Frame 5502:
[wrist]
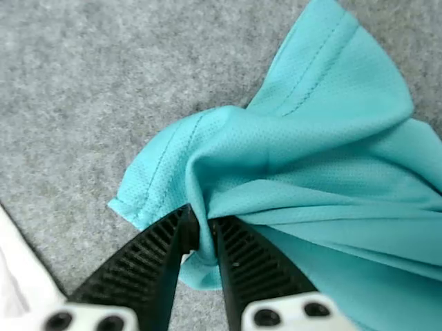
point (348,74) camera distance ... 12.5 cm
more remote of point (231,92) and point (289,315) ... Point (231,92)
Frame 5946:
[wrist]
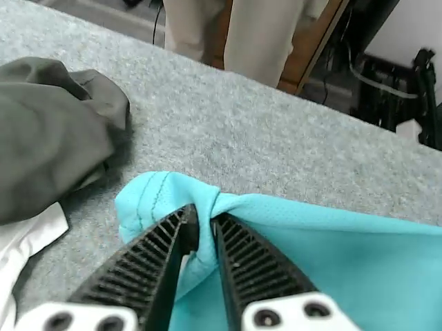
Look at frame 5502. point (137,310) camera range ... 7.7 cm
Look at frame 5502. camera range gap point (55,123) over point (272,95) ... 2.1 cm
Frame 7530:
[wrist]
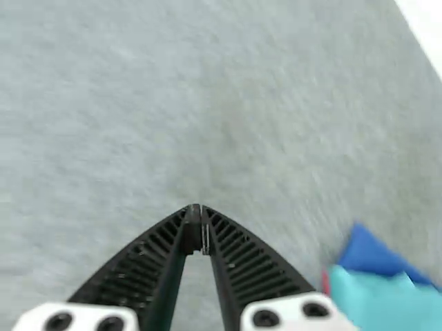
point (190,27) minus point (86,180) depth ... 9.6 cm
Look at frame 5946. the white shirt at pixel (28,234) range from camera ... 22.7 cm
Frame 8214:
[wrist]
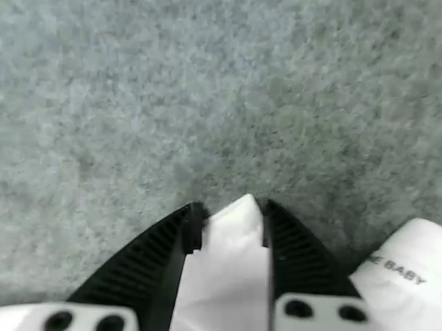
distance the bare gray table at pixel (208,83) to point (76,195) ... 6.2 cm
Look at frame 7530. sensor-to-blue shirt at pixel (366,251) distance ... 35.0 cm
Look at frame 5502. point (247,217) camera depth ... 12.7 cm
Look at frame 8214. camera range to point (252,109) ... 11.0 cm
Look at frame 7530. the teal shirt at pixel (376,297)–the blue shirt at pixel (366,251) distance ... 5.2 cm
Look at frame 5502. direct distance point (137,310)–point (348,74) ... 11.2 cm
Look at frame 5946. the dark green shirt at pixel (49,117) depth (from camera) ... 23.6 cm
